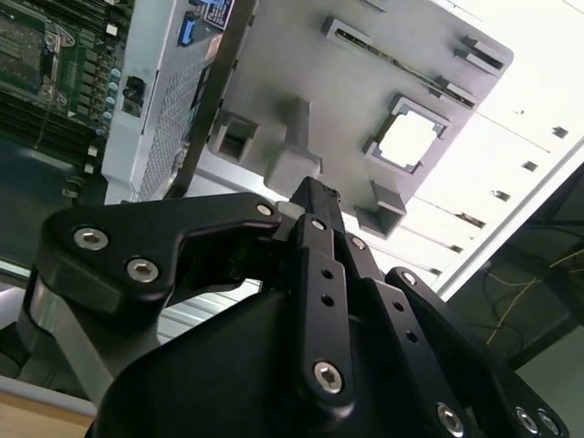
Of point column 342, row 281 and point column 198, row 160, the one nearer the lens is point column 342, row 281.
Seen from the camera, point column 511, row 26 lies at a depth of 31 cm.
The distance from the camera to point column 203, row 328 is 7 cm.
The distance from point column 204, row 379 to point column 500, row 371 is 7 cm.
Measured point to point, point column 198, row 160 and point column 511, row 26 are 31 cm apart.
